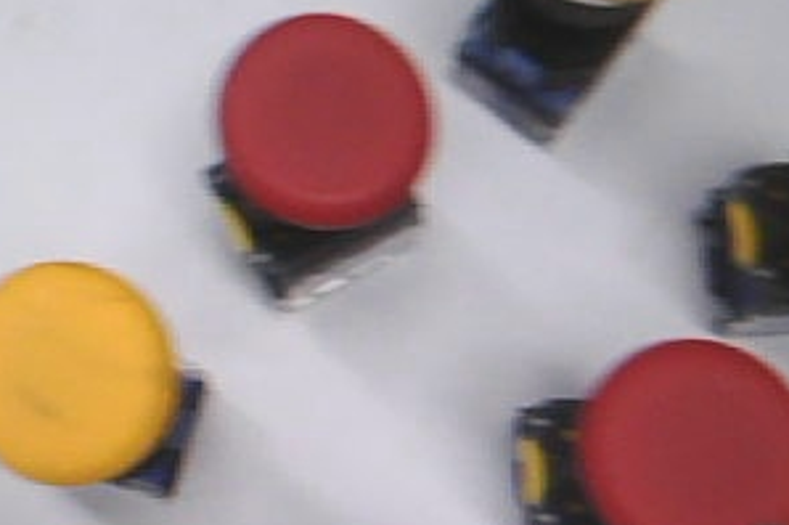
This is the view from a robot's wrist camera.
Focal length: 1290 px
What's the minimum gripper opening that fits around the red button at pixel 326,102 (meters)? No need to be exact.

0.04 meters

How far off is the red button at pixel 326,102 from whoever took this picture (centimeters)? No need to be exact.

22 centimeters

